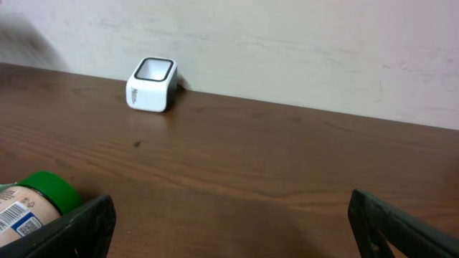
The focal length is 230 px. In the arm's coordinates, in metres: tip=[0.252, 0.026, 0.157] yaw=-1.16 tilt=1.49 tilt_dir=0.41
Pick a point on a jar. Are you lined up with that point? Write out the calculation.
Jar: pixel (37, 200)
Spot straight below the gripper: below the image
Offset right in the image ≈ -0.168 m
Offset up in the image ≈ 0.085 m
Image right, in the arm's axes = (cos(yaw), sin(yaw)) = (cos(-1.16), sin(-1.16)) = (0.399, -0.917)
Image up, in the arm's axes = (-sin(yaw), cos(yaw)) = (0.917, 0.399)
Move = offset right × image right + offset up × image up = -0.168 × (0.399, -0.917) + 0.085 × (0.917, 0.399) = (0.011, 0.188) m
Goal = tip + move = (0.252, 0.026) + (0.011, 0.188) = (0.263, 0.214) m
Distance to move = √(0.011² + 0.188²) = 0.188 m
Lined up (within 0.02 m)? 0.188 ≥ 0.02, so no
